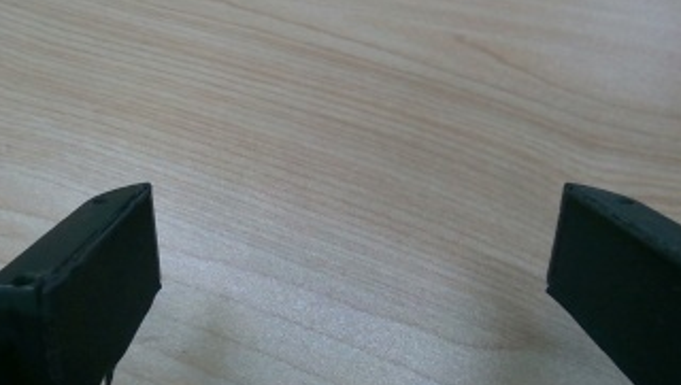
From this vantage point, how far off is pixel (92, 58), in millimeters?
157 mm.
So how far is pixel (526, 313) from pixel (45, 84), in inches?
6 in.
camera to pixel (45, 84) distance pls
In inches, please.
6 in.
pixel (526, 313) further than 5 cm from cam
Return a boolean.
True
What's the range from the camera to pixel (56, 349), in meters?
0.06 m.
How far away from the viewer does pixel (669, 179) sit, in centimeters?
13 cm.
